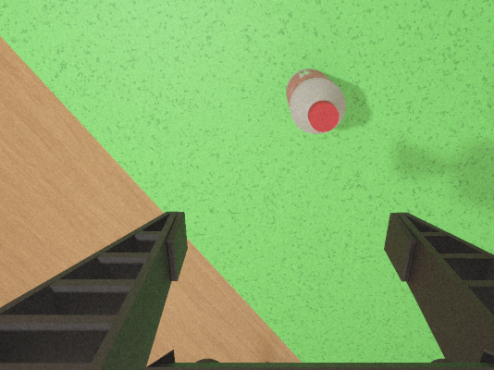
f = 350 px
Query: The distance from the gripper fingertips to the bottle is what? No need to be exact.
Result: Approximately 10 in
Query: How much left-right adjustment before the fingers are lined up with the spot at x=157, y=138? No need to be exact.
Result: 6 in to the left
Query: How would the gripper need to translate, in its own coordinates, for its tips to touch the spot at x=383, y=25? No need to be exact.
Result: 6 in to the right, then 2 in up, then 15 in forward
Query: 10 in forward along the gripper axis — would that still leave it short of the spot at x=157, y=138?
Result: Yep
